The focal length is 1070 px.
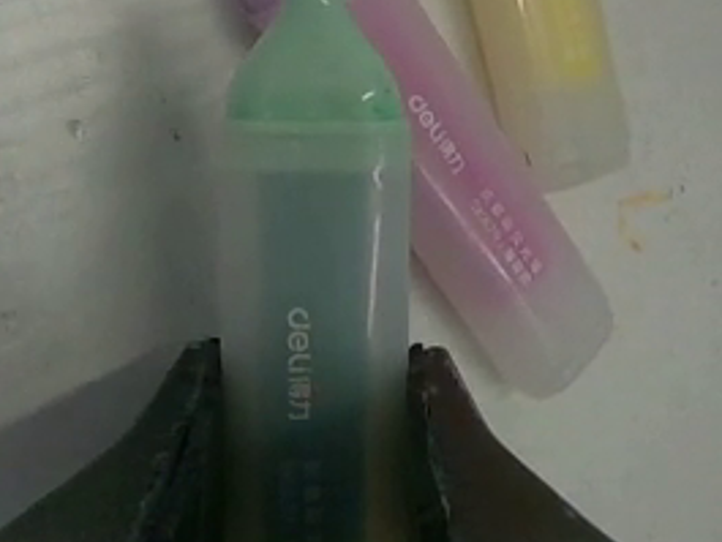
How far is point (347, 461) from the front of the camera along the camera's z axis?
5.09 inches

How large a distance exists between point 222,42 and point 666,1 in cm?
9.6

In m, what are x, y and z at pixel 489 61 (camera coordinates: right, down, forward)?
(0.021, -0.035, 0.174)

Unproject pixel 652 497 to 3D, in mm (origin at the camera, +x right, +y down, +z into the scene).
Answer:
(55, 42, 202)

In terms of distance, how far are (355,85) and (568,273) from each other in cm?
6.3

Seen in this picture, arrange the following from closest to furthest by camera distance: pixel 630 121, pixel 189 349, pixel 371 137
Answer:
pixel 371 137, pixel 189 349, pixel 630 121

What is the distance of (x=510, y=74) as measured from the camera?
0.17 metres

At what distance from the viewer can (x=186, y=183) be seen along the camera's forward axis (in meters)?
0.15

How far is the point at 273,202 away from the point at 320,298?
0.01m

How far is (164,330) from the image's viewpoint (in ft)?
0.50

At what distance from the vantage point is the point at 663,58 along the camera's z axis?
0.20 meters

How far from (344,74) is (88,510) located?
0.193 ft

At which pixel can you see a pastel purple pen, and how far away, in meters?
[450, 197], 0.161 meters

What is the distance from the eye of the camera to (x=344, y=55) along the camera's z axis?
127mm

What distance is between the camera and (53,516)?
0.306 feet

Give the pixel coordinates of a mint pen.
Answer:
(311, 213)

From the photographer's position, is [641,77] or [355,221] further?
[641,77]

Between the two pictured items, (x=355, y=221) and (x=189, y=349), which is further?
(x=189, y=349)

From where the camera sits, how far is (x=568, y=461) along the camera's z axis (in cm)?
19.1
